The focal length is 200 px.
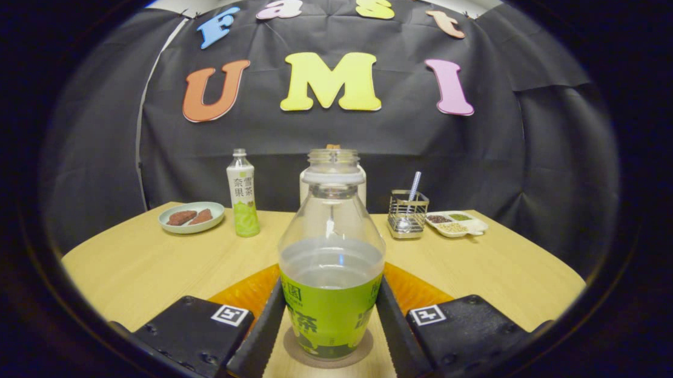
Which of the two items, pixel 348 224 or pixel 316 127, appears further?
pixel 316 127

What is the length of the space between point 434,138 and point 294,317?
689 millimetres

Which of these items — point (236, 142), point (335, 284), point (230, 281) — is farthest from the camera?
point (236, 142)

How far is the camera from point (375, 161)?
619 millimetres

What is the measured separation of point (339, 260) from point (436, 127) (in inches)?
26.65

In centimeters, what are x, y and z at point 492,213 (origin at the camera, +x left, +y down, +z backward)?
(-67.2, 12.6, -62.8)

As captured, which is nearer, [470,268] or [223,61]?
[470,268]

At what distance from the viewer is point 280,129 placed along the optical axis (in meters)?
0.596

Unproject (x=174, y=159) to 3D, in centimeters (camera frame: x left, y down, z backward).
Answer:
(64.9, -13.1, -57.0)

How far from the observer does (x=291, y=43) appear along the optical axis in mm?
535

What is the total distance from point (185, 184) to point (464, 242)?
0.930 m

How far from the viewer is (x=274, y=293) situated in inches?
3.80

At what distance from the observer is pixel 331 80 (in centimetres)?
57.9

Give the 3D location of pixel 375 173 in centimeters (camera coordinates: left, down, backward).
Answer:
(-12.6, -5.6, -62.7)

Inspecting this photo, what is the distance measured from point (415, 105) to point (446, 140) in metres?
0.177

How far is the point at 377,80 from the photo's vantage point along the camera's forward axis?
0.580 meters

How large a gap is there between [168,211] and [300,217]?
1.905 feet

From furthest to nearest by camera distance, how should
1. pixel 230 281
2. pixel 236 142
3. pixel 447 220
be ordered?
1. pixel 236 142
2. pixel 447 220
3. pixel 230 281

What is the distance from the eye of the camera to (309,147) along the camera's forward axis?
61.1 cm

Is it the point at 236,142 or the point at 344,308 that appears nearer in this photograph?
the point at 344,308

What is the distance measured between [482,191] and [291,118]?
790 millimetres

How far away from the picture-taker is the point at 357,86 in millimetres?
583

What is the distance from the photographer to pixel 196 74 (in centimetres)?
51.4
